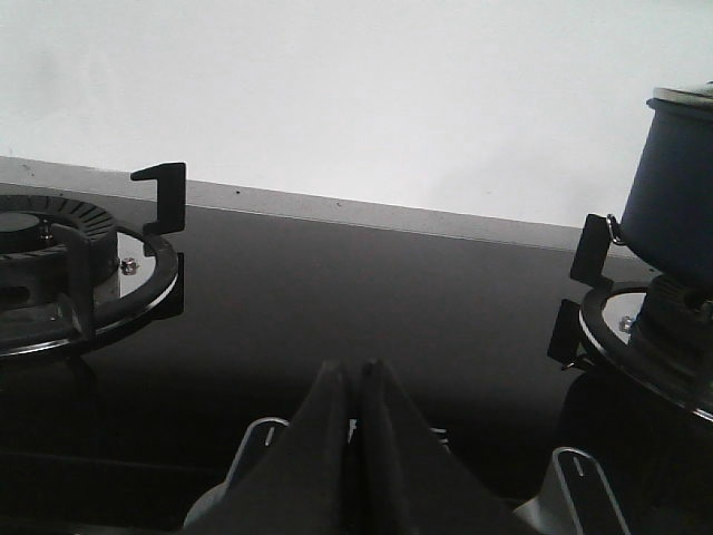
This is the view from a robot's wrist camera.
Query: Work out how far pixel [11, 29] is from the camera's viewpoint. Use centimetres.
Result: 50.4
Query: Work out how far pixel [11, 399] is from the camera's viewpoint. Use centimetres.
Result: 23.6
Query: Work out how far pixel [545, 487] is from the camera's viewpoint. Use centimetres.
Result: 18.5
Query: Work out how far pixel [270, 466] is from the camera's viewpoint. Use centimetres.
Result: 6.9
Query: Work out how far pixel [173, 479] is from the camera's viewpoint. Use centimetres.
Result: 20.6
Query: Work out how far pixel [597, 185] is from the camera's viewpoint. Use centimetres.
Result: 56.9
